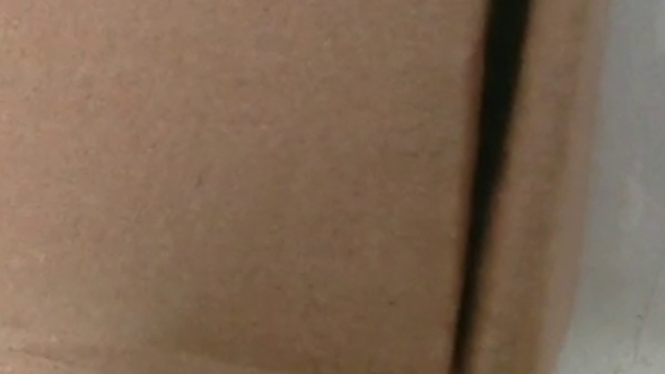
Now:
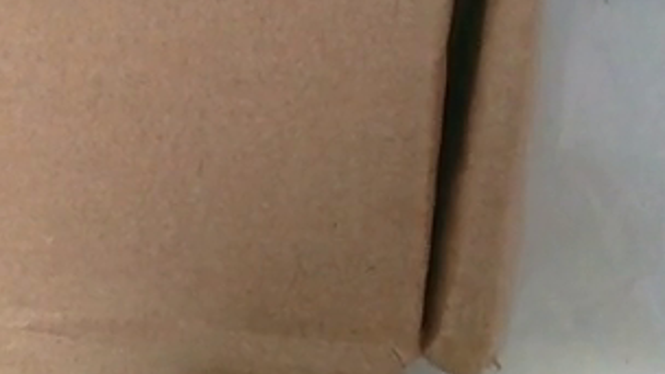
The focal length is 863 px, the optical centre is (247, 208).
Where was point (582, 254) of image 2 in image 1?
out of view
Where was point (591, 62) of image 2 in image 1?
out of view
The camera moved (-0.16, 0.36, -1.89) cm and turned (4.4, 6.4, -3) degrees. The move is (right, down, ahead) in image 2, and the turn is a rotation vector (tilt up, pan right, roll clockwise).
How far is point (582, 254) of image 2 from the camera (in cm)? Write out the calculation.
In image 1: out of view, so can't triangulate
Estimated depth ≈ 13.7 cm
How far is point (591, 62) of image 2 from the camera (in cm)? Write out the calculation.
In image 1: out of view, so can't triangulate
Estimated depth ≈ 13.7 cm
